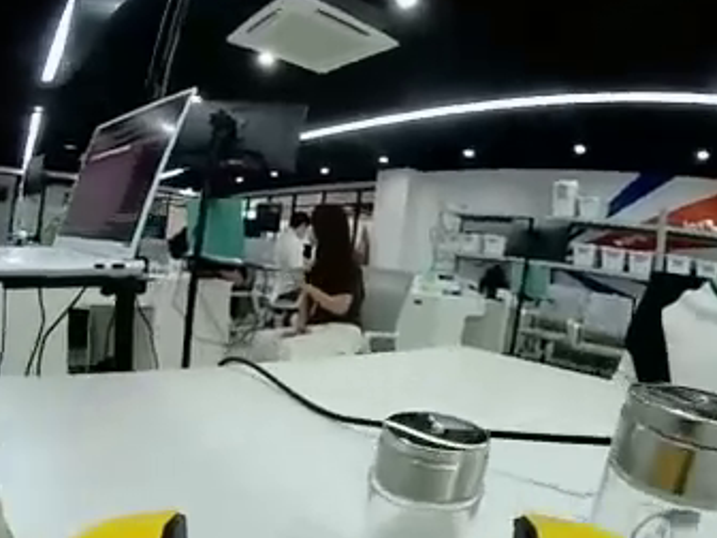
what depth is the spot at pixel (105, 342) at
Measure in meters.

2.053 m

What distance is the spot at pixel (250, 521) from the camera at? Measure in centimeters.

21.6 cm

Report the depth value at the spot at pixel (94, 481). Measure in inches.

8.7 in

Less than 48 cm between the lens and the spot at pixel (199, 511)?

Yes

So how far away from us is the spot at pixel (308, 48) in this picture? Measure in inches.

120.1 in

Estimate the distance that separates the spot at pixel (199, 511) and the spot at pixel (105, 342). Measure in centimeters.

221.6 cm

